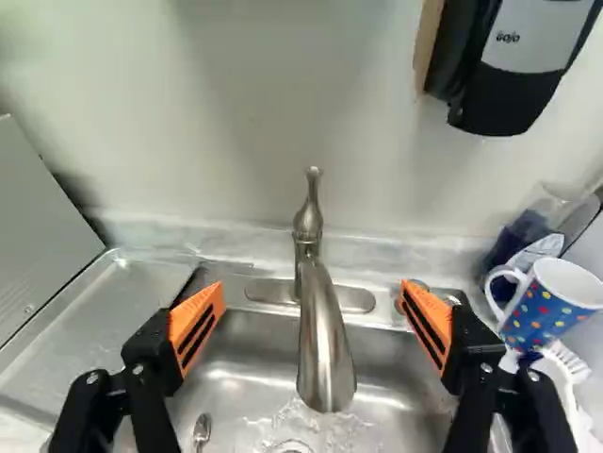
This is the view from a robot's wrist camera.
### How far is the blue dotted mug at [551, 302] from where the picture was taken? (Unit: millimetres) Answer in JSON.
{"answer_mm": 288}

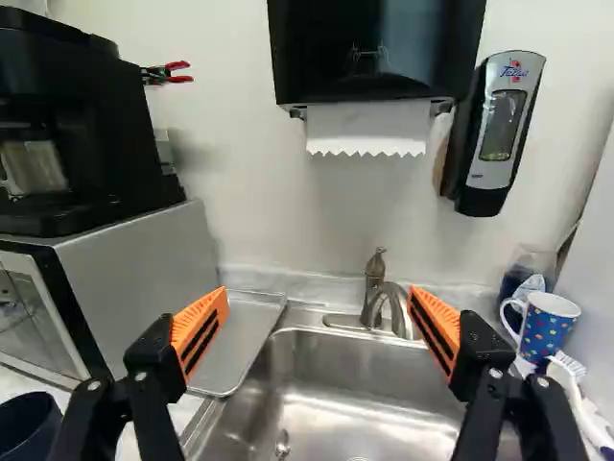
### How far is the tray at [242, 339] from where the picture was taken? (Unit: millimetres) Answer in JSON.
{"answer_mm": 581}

